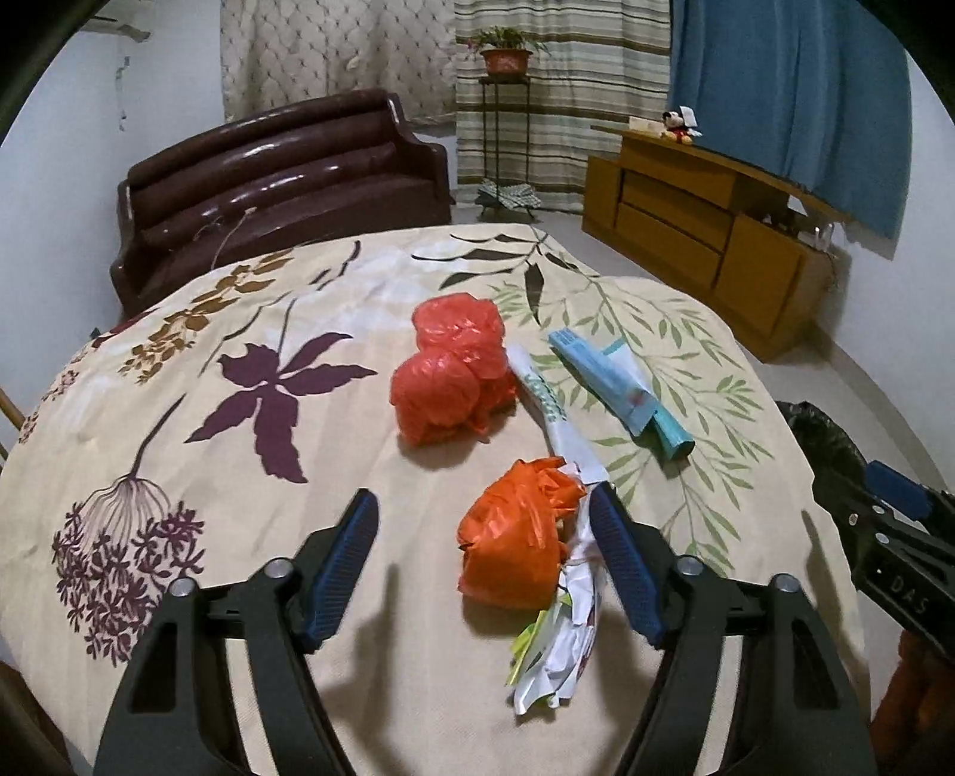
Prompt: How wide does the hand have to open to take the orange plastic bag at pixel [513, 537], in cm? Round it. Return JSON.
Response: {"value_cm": 3}

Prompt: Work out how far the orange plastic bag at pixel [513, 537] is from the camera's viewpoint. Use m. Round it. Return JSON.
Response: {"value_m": 0.10}

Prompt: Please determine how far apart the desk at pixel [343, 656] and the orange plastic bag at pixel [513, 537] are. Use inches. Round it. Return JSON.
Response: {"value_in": 3}

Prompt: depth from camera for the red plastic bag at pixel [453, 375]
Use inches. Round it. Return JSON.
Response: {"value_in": 6}

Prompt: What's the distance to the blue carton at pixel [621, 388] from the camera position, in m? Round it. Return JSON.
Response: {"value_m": 0.18}

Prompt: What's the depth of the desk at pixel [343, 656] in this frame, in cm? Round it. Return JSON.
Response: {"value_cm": 10}

